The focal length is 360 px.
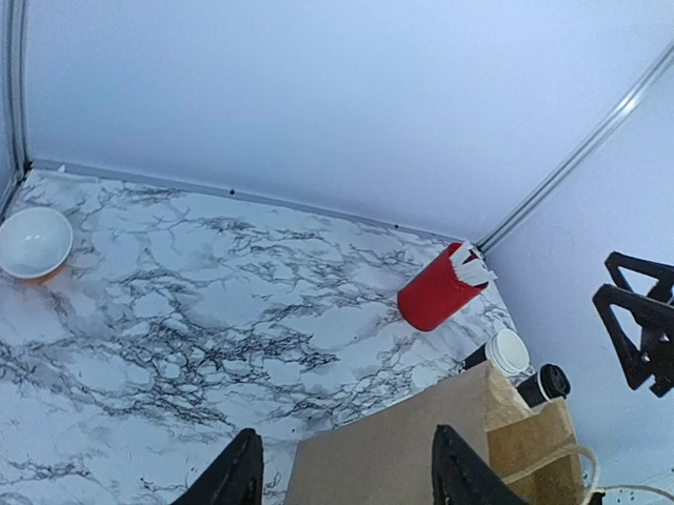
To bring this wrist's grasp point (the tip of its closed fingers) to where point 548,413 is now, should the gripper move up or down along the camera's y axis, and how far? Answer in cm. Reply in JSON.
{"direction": "down", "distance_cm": 7.7}

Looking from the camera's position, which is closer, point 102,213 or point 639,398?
point 102,213

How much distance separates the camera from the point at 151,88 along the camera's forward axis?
0.467m

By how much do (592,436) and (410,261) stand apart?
64.7 centimetres

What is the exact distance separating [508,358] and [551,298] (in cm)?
41.0

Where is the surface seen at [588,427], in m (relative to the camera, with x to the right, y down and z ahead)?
(0.605, 0.417, 0.670)

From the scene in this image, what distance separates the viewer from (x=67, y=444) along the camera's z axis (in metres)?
0.281

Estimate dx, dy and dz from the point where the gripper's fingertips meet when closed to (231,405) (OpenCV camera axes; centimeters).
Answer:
(-14.6, 13.6, 32.5)

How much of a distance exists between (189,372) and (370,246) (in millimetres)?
462

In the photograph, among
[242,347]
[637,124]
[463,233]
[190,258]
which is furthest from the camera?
[463,233]

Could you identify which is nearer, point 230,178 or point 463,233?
point 230,178

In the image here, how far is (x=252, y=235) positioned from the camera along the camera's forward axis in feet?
2.026

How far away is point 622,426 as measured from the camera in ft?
1.947

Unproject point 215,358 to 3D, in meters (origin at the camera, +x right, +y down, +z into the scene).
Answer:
(-0.174, 0.134, 0.448)

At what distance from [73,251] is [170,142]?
0.835ft

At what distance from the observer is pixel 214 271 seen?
532 mm

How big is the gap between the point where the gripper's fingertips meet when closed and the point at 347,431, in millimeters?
280

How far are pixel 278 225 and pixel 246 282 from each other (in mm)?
154

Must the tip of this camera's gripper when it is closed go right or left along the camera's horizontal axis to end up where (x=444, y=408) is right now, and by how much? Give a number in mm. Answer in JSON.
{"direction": "right", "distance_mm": 73}

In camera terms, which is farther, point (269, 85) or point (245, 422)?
point (269, 85)

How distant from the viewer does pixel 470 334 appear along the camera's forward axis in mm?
742

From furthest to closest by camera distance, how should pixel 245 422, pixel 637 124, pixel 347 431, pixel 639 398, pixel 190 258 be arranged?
pixel 637 124 → pixel 639 398 → pixel 190 258 → pixel 245 422 → pixel 347 431

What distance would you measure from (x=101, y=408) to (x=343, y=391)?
342 mm

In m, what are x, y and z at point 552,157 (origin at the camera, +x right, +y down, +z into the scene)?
(0.551, -0.270, 0.804)

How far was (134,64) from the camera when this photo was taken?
0.424 m

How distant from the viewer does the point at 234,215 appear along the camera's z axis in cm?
62.6

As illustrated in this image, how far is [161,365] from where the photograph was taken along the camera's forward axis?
40.3cm
